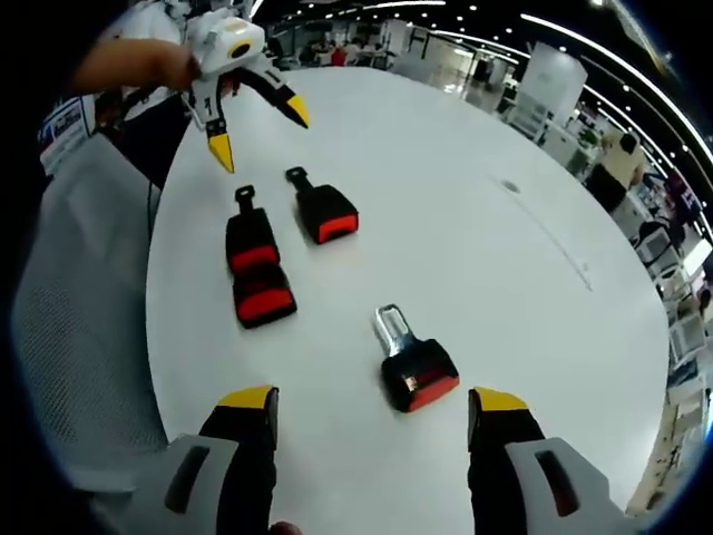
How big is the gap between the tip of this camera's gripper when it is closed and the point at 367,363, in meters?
0.064

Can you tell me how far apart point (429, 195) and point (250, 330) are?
29.1 centimetres

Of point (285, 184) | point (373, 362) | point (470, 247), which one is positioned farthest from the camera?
point (285, 184)

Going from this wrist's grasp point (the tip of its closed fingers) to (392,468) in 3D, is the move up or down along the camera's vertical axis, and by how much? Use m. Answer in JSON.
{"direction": "down", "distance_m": 0.090}

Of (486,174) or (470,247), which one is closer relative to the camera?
(470,247)

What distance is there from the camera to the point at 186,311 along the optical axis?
0.622 ft

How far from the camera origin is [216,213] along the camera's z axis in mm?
265

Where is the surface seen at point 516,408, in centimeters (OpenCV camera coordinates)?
(6.3, 5.5, 7.2)

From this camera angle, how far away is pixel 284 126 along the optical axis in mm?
428

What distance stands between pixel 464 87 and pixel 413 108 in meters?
3.895

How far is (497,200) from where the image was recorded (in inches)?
13.83

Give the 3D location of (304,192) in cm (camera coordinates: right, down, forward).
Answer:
(-6.9, -9.9, 25.9)

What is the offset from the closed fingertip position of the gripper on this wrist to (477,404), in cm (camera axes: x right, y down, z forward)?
(4.4, -0.7, -4.3)

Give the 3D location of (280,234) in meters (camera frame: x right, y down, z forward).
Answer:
(-0.095, -0.047, 0.253)

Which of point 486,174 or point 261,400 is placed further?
point 486,174

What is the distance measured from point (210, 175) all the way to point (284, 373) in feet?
1.143

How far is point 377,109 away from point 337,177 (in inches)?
15.44

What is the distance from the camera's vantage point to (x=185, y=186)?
297 mm

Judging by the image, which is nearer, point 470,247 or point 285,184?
point 470,247

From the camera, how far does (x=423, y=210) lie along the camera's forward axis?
303 millimetres

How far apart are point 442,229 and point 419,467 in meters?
0.265

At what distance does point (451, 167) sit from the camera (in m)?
0.387

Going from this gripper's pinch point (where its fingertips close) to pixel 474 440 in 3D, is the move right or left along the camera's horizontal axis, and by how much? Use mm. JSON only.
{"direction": "right", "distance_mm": 39}

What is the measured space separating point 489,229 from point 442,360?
0.225 m

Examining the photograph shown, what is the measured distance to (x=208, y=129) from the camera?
0.189m

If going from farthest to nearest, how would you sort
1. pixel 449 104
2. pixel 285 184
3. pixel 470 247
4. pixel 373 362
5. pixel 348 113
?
pixel 449 104 > pixel 348 113 > pixel 285 184 > pixel 470 247 > pixel 373 362

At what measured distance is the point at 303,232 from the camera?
0.848ft
